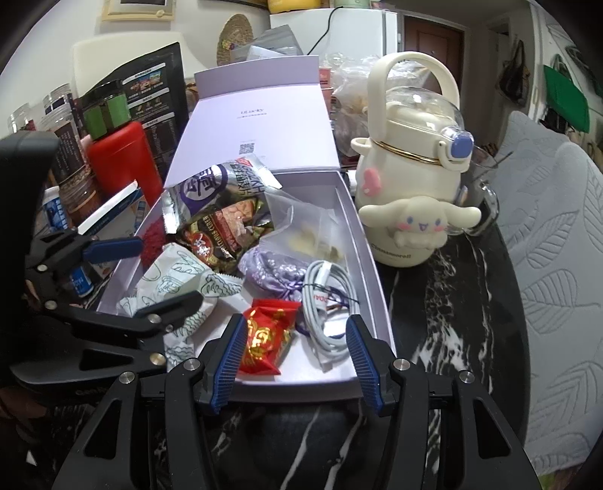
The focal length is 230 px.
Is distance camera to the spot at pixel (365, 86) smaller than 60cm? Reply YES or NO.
YES

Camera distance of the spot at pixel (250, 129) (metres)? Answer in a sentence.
The camera is separated from the spot at pixel (250, 129) by 0.283m.

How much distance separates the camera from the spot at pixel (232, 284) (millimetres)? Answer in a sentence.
The distance from the camera to the spot at pixel (232, 284) is 183mm.

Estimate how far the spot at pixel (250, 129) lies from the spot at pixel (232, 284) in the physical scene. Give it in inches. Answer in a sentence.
A string stretched from the spot at pixel (232, 284) to the spot at pixel (250, 129) would measure 8.8in.

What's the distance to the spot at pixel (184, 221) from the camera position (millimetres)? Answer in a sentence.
The distance from the camera to the spot at pixel (184, 221) is 204mm.

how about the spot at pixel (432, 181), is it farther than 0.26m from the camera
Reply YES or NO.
NO

